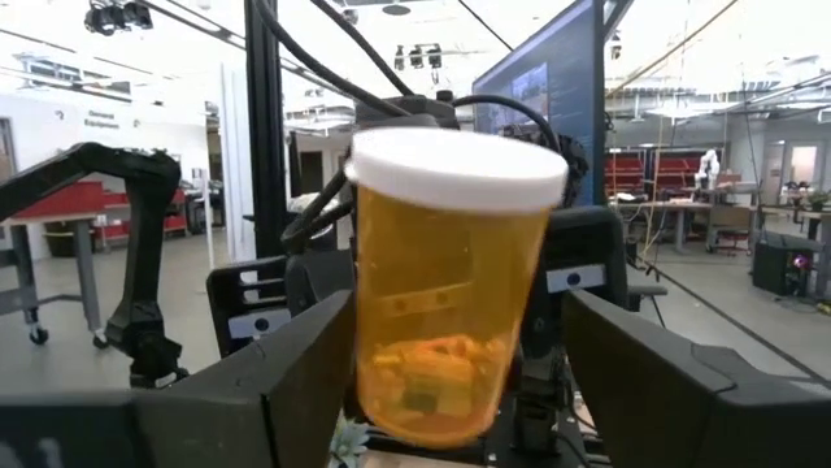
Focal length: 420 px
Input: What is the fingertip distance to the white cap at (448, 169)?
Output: roughly 0.043 m
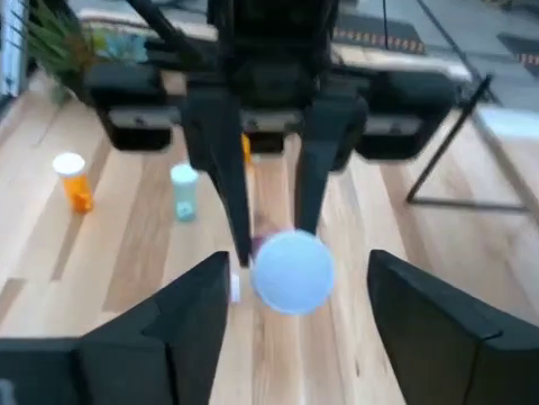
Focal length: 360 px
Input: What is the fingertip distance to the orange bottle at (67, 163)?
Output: roughly 0.310 m
